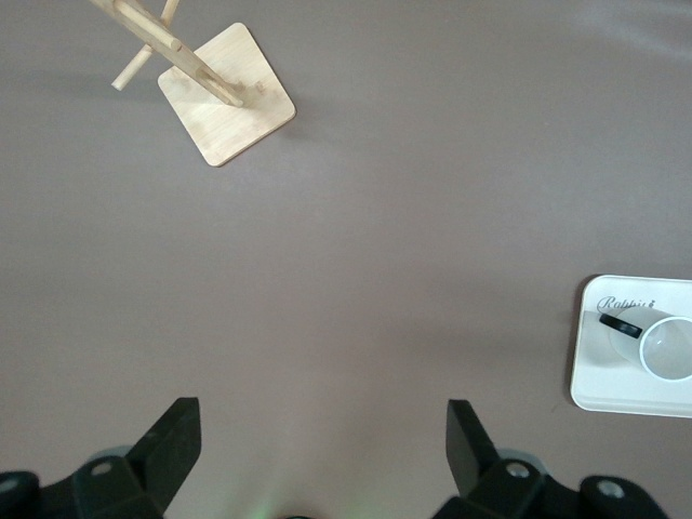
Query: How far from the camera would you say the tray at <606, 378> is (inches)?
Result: 26.2 in.
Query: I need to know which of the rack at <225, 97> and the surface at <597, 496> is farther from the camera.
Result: The rack at <225, 97>.
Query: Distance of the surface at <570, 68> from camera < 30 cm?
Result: No.
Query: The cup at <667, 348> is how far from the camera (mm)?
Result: 636 mm.
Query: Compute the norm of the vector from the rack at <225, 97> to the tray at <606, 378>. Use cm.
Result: 72.4 cm.
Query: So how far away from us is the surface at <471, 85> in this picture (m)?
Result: 0.628 m.
